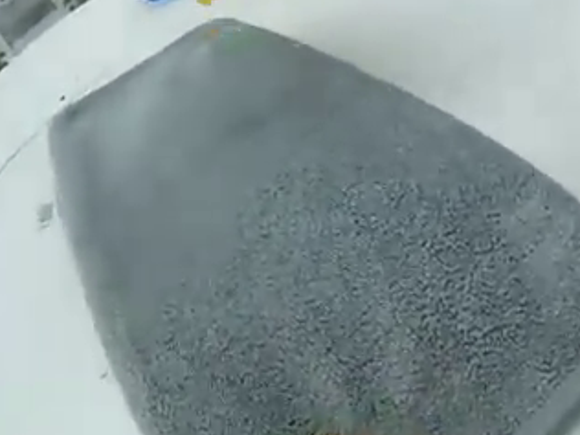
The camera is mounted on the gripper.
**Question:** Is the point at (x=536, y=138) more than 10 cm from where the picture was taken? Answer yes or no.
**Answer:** yes

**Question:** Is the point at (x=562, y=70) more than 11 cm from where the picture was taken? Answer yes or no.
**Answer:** yes

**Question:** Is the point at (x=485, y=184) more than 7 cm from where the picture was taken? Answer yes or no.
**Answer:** yes

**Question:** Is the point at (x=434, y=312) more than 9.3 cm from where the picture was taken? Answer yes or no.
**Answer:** yes

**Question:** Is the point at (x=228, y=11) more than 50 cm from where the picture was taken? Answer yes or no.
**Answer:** no

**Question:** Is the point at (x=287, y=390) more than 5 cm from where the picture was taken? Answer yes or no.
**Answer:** yes

